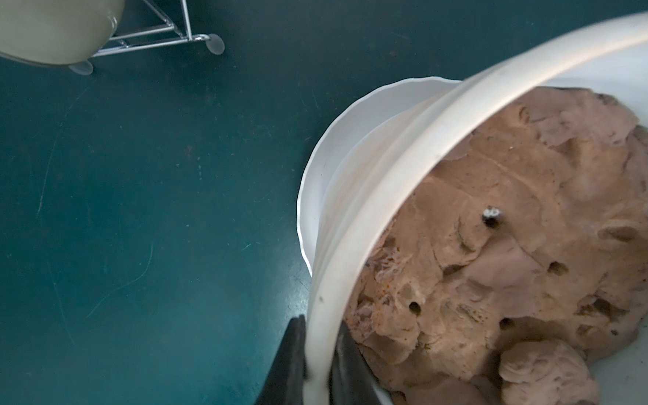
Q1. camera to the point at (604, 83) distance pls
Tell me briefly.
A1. Depth: 9.5 centimeters.

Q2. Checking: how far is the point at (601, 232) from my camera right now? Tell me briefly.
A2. Maybe 11.9 centimeters.

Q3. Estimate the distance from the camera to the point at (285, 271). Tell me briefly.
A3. Around 24.8 centimeters.

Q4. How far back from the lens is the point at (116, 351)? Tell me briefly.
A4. Around 26.2 centimeters.

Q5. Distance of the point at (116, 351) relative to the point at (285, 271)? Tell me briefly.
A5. About 20.0 centimeters apart.

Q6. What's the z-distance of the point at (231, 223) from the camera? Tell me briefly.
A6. It's roughly 23.8 centimeters from the lens.

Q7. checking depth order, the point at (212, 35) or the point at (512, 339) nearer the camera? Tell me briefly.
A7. The nearer one is the point at (512, 339).

